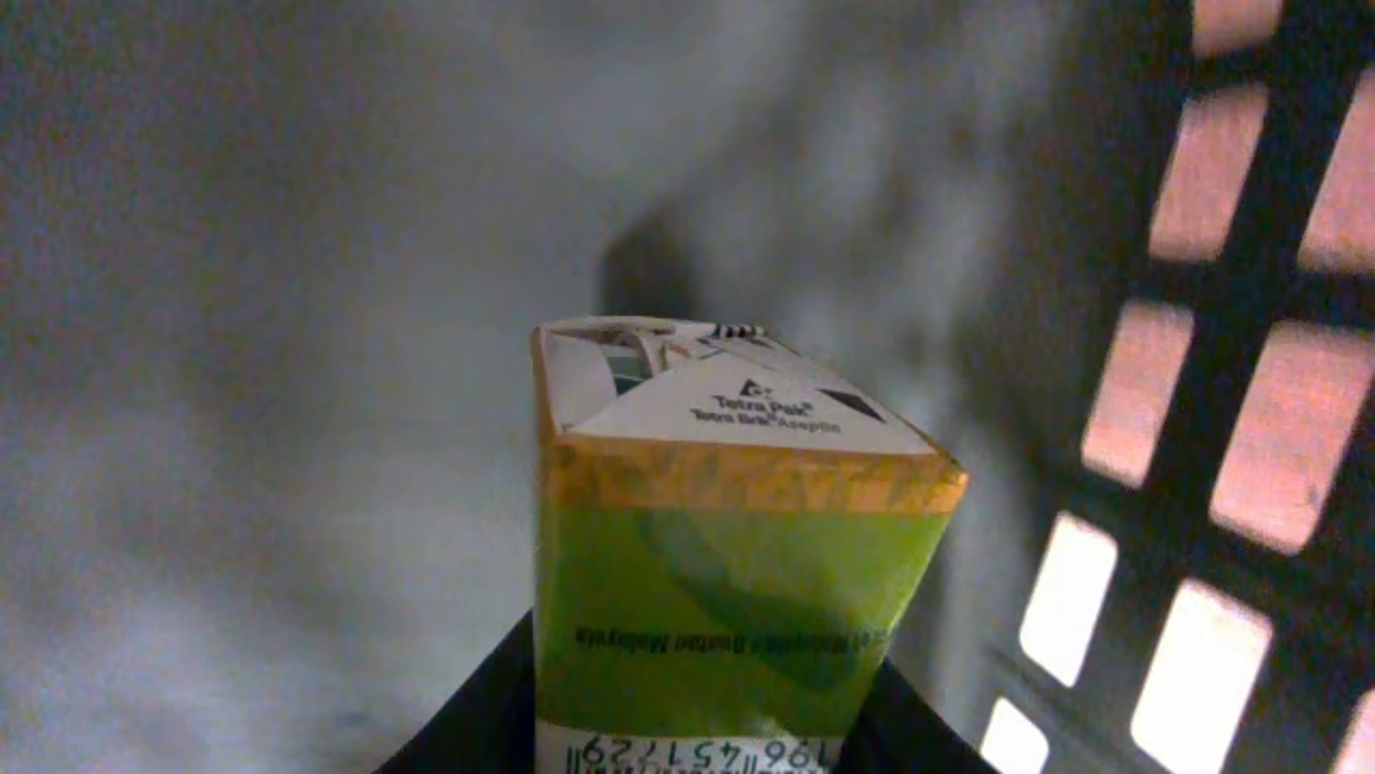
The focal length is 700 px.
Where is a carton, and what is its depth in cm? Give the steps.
Pixel: (746, 493)
Endpoints: (538, 546), (935, 546)
Size in pixels = 935 − 538 = 397 px
Physical size ≈ 3.4 cm
Distance from the camera = focal length × physical size / size in pixels = 700 × 3.4 / 397 = 6.0 cm
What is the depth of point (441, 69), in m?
0.103
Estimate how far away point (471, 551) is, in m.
0.121
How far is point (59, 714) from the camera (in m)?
0.118
